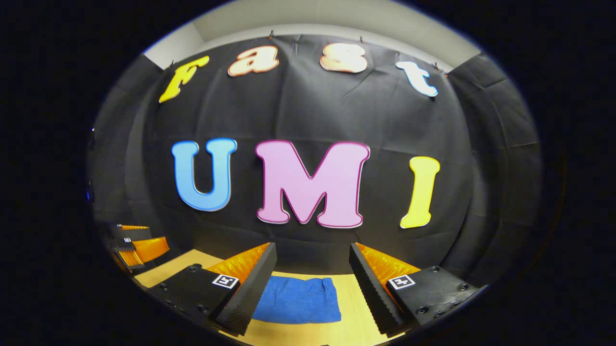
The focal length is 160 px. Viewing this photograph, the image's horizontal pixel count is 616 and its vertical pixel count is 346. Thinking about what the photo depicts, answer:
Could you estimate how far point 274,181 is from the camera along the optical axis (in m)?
0.456

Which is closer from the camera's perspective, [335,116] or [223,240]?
[335,116]

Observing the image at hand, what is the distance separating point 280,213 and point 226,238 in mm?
275

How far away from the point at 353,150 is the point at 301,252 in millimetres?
427

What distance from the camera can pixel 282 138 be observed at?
44.7 cm

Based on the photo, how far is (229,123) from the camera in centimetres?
44.5

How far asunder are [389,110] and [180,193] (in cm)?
86.6

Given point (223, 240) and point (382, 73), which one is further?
point (223, 240)

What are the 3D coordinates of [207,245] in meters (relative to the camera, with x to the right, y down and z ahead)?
(-0.459, 0.351, 0.515)

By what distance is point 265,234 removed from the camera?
0.483 metres

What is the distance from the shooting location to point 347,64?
1.368ft

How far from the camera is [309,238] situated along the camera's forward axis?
47.5 cm

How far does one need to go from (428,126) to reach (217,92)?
817 millimetres

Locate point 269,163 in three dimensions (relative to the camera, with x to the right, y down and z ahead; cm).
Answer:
(-12.2, -4.6, 45.2)

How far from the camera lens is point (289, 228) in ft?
1.555

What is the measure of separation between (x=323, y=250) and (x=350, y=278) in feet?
0.766

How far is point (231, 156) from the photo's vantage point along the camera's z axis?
45.7 centimetres

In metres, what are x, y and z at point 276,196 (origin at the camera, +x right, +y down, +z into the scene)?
(-0.101, 0.068, 0.460)

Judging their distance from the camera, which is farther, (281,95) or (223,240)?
(223,240)

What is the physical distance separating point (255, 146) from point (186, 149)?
0.312m

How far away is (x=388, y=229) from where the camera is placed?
18.02 inches
